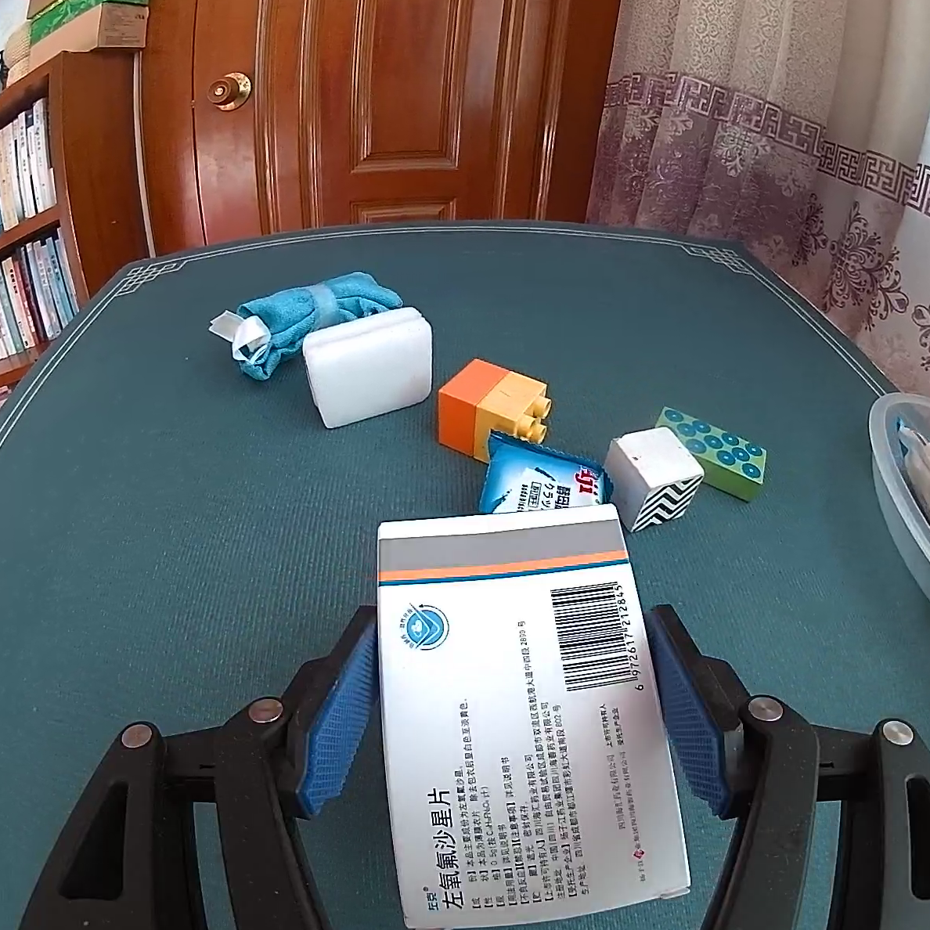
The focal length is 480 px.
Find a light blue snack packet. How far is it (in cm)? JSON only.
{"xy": [539, 481], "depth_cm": 18.8}
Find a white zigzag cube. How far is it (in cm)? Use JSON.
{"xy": [653, 477], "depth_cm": 18.4}
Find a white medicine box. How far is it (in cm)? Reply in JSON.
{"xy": [516, 704], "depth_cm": 9.7}
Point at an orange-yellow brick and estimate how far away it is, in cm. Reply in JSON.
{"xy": [488, 402], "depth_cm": 20.2}
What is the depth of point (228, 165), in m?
0.583
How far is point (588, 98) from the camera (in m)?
0.648
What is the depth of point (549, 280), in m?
0.370
